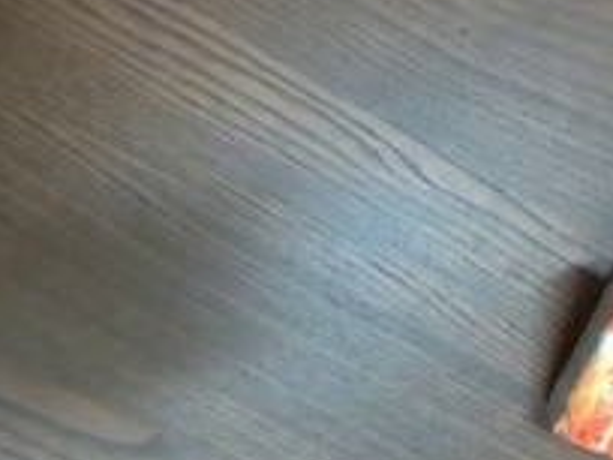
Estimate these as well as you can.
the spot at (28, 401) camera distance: 0.406 m
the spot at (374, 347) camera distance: 0.424 m
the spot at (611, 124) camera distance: 0.435 m
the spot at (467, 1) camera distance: 0.425 m
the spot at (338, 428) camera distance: 0.422 m
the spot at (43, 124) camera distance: 0.404 m
